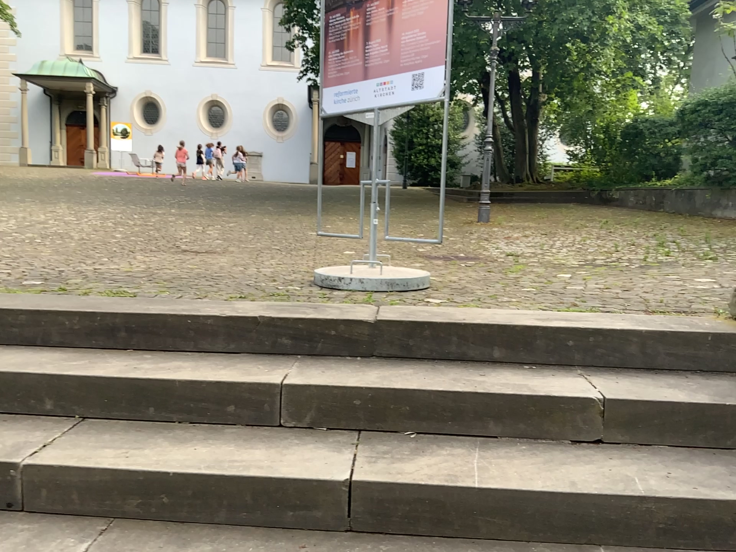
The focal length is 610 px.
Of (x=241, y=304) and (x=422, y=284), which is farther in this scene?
(x=422, y=284)

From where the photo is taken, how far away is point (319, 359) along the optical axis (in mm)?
2113

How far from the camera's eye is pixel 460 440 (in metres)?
1.90

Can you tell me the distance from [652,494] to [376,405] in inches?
31.4

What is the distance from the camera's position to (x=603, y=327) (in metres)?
2.32

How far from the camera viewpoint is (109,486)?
165cm

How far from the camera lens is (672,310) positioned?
2.67 meters

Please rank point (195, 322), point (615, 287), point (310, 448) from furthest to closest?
point (615, 287) > point (195, 322) > point (310, 448)

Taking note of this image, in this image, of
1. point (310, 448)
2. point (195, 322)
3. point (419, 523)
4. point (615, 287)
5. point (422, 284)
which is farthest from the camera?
point (615, 287)

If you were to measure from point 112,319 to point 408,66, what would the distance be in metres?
1.84

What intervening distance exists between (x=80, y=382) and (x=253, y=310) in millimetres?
659

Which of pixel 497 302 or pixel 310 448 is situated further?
pixel 497 302

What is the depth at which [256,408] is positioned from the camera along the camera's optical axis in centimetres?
194

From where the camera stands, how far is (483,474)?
1662mm

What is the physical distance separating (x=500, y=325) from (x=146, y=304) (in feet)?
4.55

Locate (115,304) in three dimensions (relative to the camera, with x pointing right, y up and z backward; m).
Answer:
(-0.97, -0.11, -2.42)

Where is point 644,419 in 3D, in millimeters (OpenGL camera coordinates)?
(855, -435, -1863)

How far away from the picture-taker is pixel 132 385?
6.54 feet

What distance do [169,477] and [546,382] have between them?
117cm

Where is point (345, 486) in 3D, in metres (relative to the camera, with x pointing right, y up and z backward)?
(-0.04, -0.55, -1.62)

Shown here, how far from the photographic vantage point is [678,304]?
2.76 metres

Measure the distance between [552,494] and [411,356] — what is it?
695mm

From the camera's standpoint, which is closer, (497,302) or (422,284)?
(497,302)
